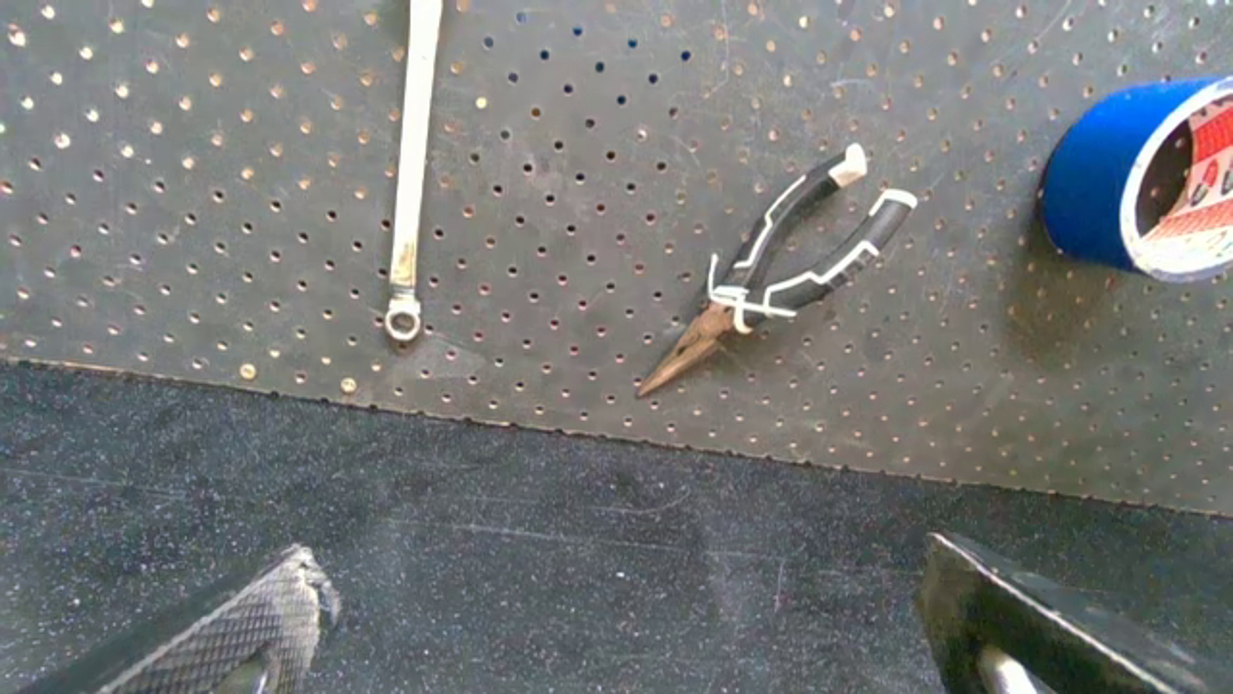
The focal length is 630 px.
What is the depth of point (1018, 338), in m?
0.361
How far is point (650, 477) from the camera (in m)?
0.342
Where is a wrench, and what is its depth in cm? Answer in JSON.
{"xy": [411, 174], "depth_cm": 29.2}
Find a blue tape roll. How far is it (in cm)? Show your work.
Location: (1137, 174)
Endpoints: (1135, 87), (1135, 270)
Span in pixels = 270 − 87 = 183 px
Physical span ≈ 8.8 cm
Depth = focal length × physical span ÷ span in pixels = 630 × 8.8 ÷ 183 = 30.3 cm
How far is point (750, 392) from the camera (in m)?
0.359
